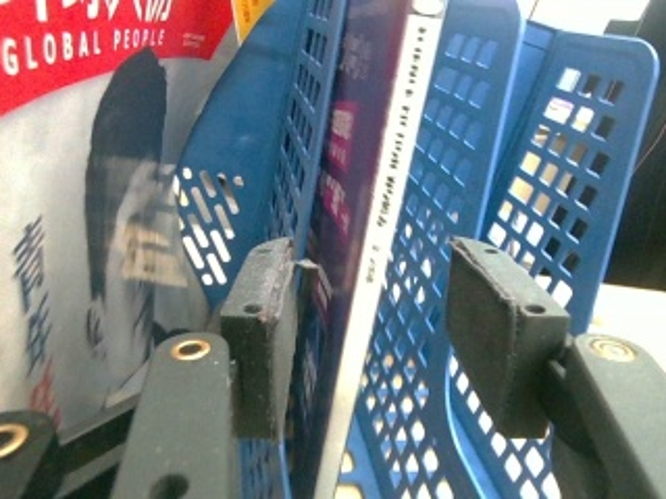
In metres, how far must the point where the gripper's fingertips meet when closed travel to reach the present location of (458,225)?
0.128

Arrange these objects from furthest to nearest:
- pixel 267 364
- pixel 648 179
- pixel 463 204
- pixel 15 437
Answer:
pixel 648 179 > pixel 463 204 > pixel 267 364 > pixel 15 437

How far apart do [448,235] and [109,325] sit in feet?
0.534

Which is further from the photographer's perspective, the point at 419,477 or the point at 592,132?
the point at 592,132

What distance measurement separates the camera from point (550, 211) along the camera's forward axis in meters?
0.279

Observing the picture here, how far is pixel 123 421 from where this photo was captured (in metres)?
0.064

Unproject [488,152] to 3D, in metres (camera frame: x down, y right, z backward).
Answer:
(-0.045, 0.072, -0.211)

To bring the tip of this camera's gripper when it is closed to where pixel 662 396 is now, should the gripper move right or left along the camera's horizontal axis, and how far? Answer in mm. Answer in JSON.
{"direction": "right", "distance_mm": 35}

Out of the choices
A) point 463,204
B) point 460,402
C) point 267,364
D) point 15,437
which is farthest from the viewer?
point 460,402

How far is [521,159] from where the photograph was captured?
0.311 metres

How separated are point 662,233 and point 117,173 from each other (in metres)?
1.826

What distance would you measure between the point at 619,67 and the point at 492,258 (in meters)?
0.222

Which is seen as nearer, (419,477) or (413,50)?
(413,50)

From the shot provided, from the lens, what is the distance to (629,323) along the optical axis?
1.922ft

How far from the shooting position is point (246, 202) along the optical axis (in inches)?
11.91

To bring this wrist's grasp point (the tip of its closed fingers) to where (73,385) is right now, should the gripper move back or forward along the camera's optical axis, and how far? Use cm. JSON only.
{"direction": "forward", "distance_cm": 2.7}

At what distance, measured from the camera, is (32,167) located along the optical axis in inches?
3.92

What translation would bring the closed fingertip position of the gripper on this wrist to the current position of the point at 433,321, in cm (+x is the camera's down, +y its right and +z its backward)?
(3.1, 4.6, -12.9)

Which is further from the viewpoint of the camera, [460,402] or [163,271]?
[460,402]

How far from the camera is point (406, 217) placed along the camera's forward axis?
0.916 ft

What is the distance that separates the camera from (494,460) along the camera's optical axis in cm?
30.1

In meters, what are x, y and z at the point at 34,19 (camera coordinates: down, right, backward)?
(-0.046, -0.060, -0.090)

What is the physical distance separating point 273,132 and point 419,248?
11.5 cm

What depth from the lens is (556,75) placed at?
0.949 feet

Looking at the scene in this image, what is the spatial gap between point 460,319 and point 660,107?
1.655 m

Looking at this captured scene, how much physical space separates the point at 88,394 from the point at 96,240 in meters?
0.054

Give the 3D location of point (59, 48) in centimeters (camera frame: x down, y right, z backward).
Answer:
(-4.6, -6.3, -10.2)
